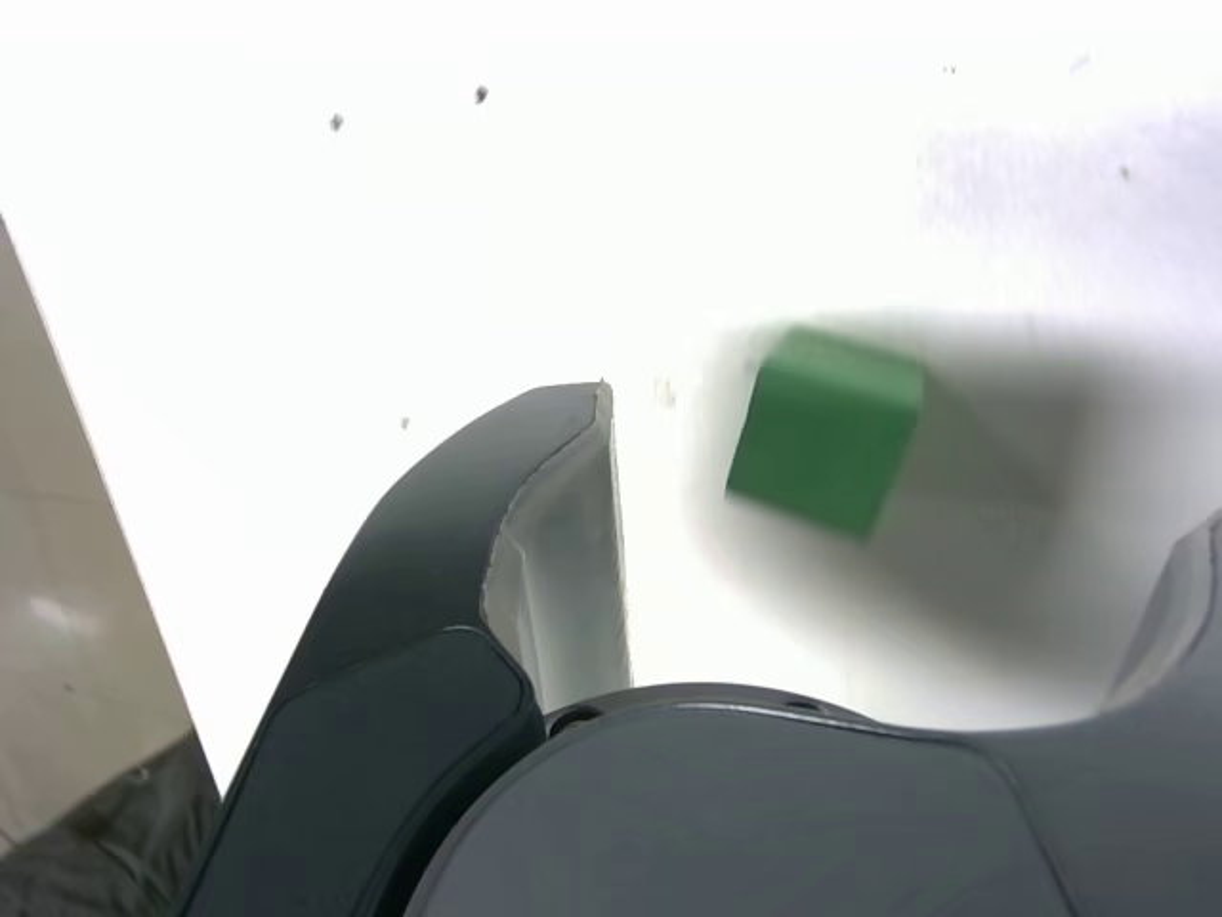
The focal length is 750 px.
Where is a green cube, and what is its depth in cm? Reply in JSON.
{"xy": [833, 411], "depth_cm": 19.1}
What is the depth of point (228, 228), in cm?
29.2
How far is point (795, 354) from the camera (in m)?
0.209
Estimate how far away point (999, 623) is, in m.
0.229
